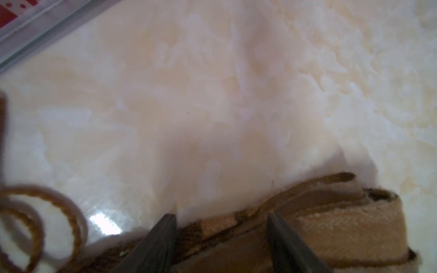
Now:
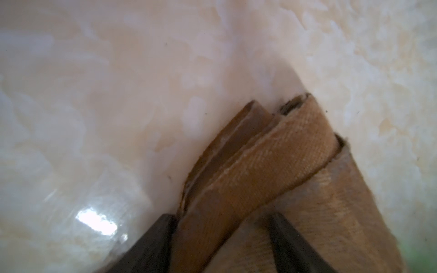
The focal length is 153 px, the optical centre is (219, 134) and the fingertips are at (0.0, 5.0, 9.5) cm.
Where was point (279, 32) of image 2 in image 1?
[297, 96]
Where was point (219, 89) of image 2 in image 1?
[236, 153]
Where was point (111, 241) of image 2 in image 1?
out of view
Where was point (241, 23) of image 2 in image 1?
[260, 90]
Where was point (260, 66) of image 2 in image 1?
[277, 129]
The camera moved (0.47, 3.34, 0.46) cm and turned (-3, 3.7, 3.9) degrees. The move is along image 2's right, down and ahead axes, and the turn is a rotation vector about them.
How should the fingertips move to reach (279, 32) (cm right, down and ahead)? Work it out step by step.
Match in image 1: (297, 96)
Lens distortion: small
Corrected for the turn = (297, 96) rotated by (3, -3.7, -3.9) degrees = (283, 84)
Parallax in y = 84 - 32 = 52 px
Pixels from centre = 84 - 134 = -50 px
Depth = (focal length × move down - pixels from centre × move ahead) / parallax = (153 × 3.34 - (-50) × 0.46) / 52 = (511.02 - (-23)) / 52 = 534.02 / 52 = 10.3 cm
Right of the camera ≈ 4.0 cm
Down from the camera ≈ -6.5 cm
Offset = (right, down, depth) - fingertips = (4.0, -6.5, 10.3) - (0.0, 5.0, 9.5) = (4.0, -11.5, 0.8) cm
Between the fingers? no
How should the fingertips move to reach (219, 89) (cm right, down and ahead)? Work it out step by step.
Match in image 1: (236, 153)
Lens distortion: small
Corrected for the turn = (236, 153) rotated by (3, -3.7, -3.9) degrees = (227, 144)
Parallax in y = 144 - 89 = 55 px
Pixels from centre = 144 - 134 = 10 px
Depth = (focal length × move down - pixels from centre × move ahead) / parallax = (153 × 3.34 - 10 × 0.46) / 55 = (511.02 - 4.6) / 55 = 506.42 / 55 = 9.2 cm
Right of the camera = (x - centre x) × depth / focal length = (219 - 219) × 9.2 / 153 = 0.0 cm
Down from the camera = (y - centre y) × depth / focal length = (89 - 134) × 9.2 / 153 = -2.7 cm
Offset = (right, down, depth) - fingertips = (0.0, -2.7, 9.2) - (0.0, 5.0, 9.5) = (0.0, -7.7, -0.3) cm
Between the fingers? no
